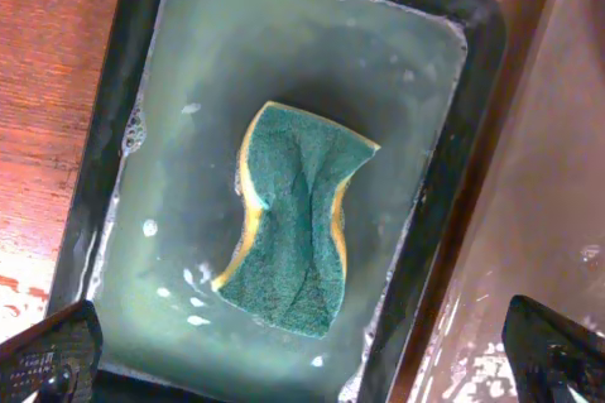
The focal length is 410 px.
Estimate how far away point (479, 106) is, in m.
0.231
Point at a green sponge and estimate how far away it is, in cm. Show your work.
Pixel: (293, 221)
Edge pixels: (267, 323), (317, 115)
Size in the image = √((317 - 267)² + (323 - 115)²) = 214 px
True size ≈ 11.5 cm
Distance from the camera = focal length · true size / size in the image = 410 · 11.5 / 214 = 22.0 cm
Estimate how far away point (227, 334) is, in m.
0.253
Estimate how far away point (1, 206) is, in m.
0.241
